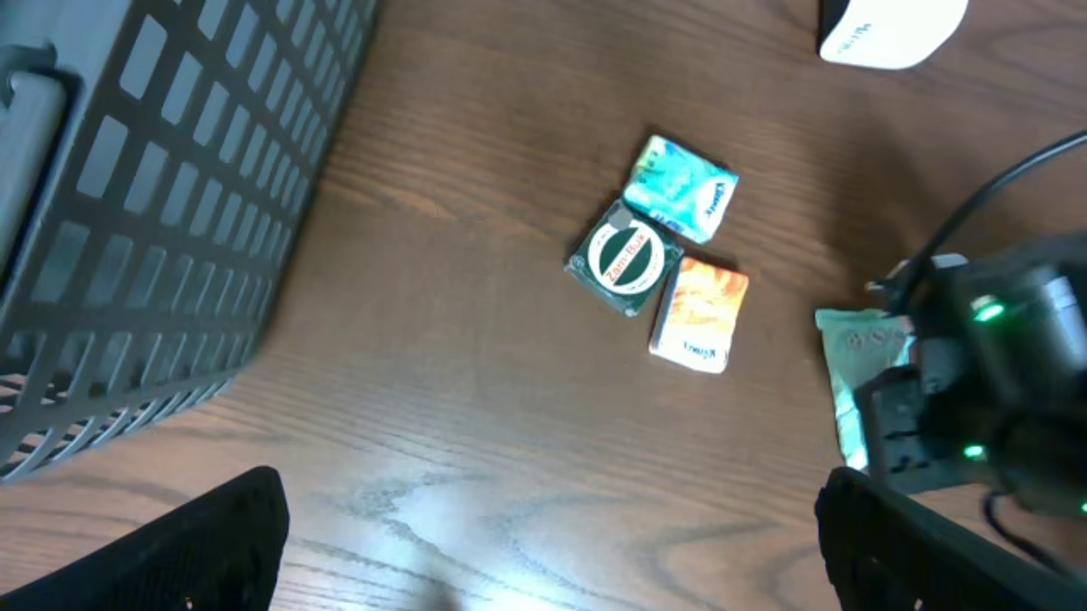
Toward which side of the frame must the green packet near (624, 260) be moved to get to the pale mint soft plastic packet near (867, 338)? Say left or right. right
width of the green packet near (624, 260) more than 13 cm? No
